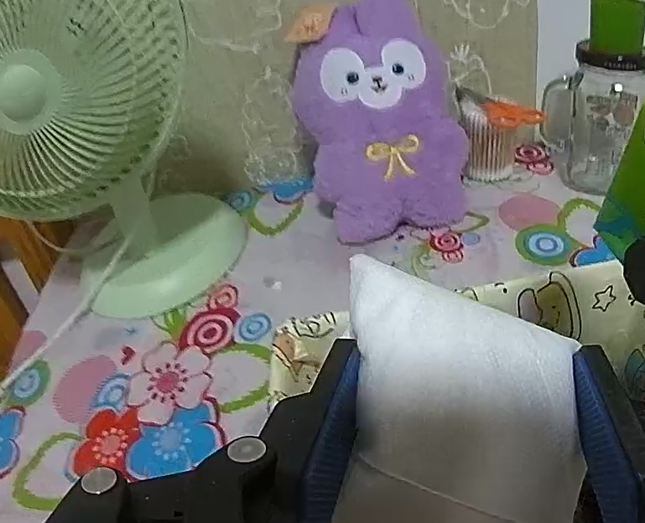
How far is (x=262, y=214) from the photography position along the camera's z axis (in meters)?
0.51

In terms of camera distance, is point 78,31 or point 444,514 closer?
point 444,514

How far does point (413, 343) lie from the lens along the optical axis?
0.11 m

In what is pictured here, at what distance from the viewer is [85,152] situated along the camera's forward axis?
11.79 inches

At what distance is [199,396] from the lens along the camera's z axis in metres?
0.34

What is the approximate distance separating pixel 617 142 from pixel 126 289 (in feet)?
1.46

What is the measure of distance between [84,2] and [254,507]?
0.927ft

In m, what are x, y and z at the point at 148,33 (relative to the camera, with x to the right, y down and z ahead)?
(-0.113, -0.130, 0.279)

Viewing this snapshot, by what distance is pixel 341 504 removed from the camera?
9.2 cm

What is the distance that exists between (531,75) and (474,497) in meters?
0.51

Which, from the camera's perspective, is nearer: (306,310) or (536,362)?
(536,362)

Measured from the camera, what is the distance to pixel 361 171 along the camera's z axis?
409 millimetres

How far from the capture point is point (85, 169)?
1.025 ft

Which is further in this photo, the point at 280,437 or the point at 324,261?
the point at 324,261

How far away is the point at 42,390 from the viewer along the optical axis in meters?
0.36

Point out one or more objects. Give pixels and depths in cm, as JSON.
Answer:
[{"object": "green desk fan", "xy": [46, 86], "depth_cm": 26.1}, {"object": "white soft tissue pack", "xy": [458, 472], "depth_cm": 9.0}, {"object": "purple plush bunny", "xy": [378, 120], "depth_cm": 40.0}]

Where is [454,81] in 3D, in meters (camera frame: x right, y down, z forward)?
(0.131, -0.187, 0.499)

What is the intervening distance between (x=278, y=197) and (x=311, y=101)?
0.423 ft
